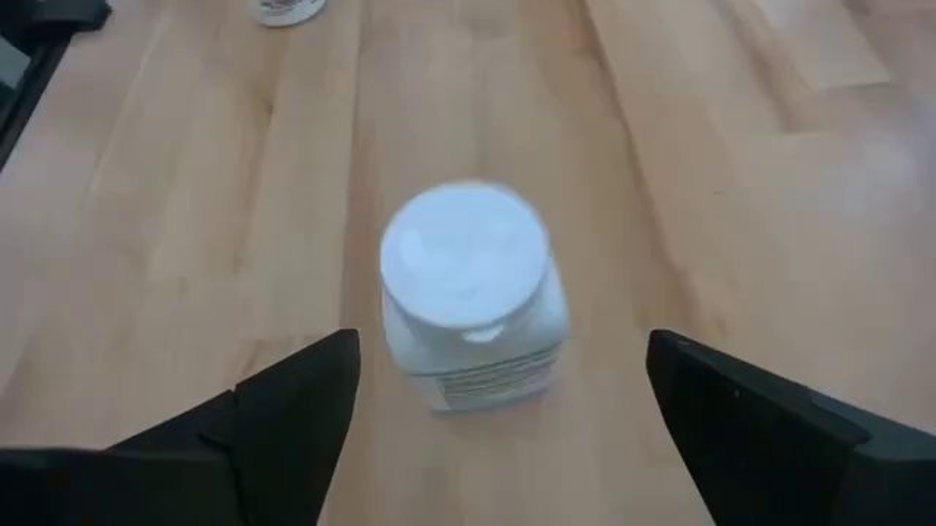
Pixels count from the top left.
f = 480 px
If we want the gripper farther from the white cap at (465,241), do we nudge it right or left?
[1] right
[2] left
[1]
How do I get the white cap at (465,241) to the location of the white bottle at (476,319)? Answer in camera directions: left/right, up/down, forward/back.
Right: 0.2cm, down: 1.7cm, back: 0.9cm
